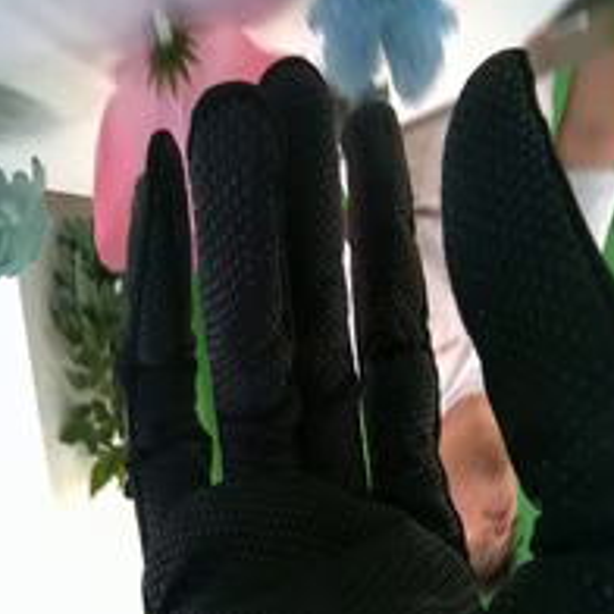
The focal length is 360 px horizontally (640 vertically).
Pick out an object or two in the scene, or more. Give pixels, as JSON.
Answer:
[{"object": "blue flower", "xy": [386, 20]}, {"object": "pink flower", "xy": [130, 136]}]

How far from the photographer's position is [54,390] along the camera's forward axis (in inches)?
85.20

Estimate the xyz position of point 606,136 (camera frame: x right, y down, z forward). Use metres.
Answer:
(0.541, -0.174, 0.655)

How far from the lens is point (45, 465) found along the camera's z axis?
6.864 ft

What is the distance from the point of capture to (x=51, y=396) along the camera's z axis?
7.020 ft

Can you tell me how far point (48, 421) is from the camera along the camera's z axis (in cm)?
212.1

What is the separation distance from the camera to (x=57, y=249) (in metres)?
2.160

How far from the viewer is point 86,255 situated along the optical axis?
2.375m

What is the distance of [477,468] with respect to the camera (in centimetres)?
73.5

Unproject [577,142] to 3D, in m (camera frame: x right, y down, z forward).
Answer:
(0.507, -0.174, 0.677)

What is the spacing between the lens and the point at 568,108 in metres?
0.690
